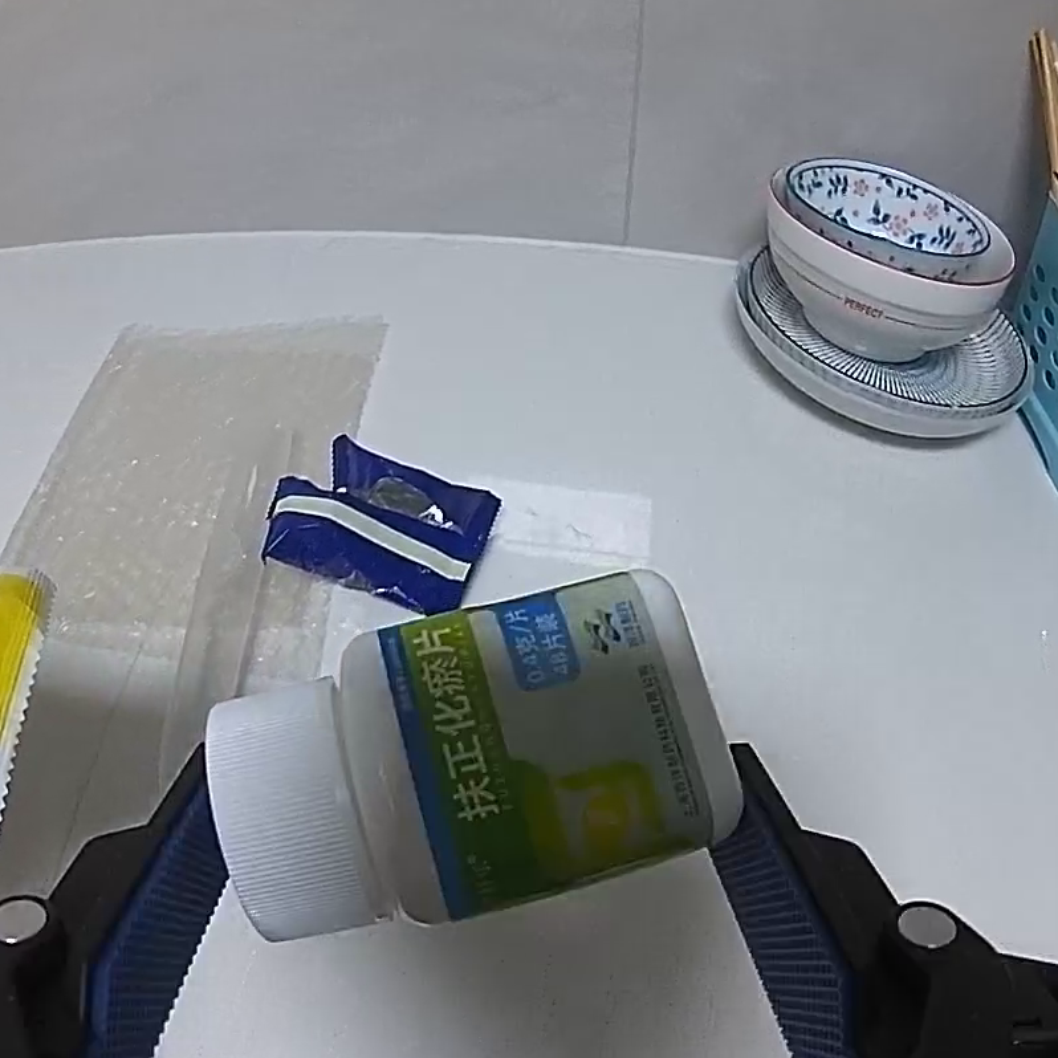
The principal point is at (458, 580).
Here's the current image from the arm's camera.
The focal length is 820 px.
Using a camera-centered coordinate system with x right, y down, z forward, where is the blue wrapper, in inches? -1.5, -0.4, 13.7
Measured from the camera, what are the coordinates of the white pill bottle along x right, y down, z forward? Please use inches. 0.0, 1.0, 3.8
